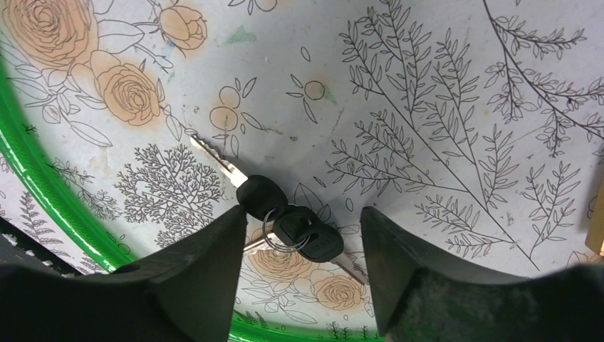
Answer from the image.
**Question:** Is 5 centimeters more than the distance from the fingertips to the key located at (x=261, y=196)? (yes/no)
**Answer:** Yes.

